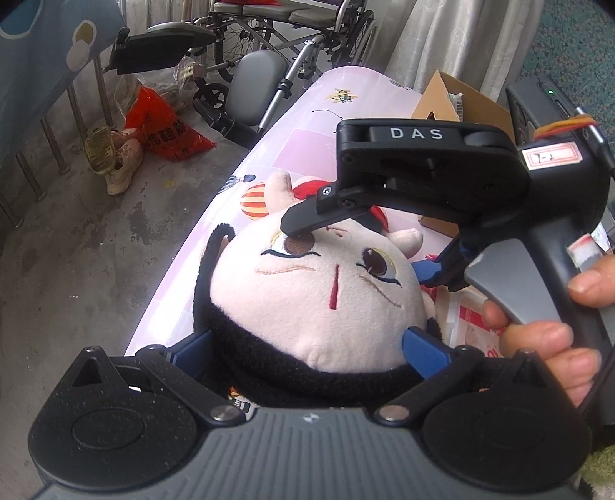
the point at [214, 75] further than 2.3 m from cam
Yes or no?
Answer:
no
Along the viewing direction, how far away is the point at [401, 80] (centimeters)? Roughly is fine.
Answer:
85
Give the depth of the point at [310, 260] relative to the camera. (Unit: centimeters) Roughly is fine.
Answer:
16
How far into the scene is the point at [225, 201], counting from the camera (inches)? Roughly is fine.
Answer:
11
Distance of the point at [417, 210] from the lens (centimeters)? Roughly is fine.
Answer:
13
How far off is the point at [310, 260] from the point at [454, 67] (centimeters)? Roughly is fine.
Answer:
90
